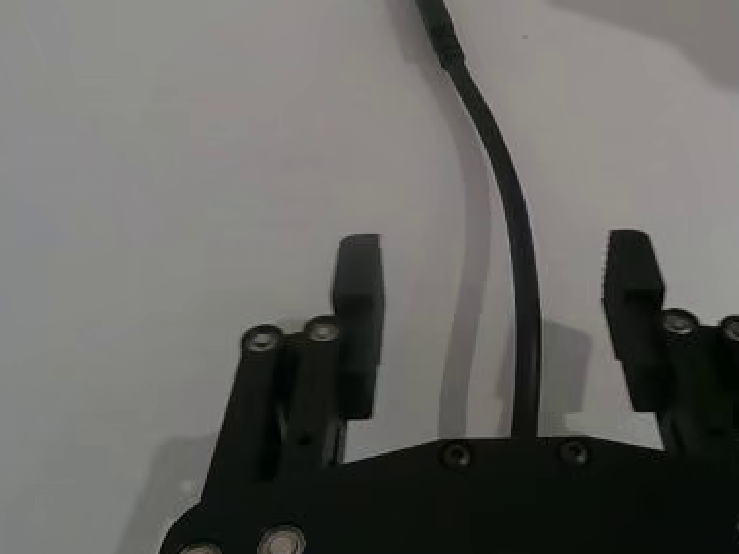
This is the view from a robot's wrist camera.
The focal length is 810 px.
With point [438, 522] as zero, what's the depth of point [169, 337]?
95 mm

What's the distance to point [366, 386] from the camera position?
151 mm

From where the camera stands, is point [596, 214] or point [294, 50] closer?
point [596, 214]

